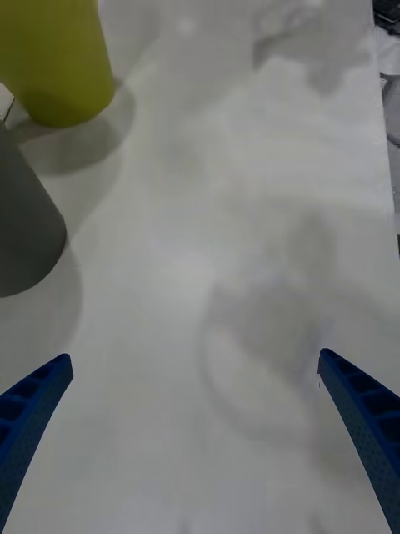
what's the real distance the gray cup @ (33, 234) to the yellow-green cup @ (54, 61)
9.5 inches.
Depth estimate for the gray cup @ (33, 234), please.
14.6 inches.
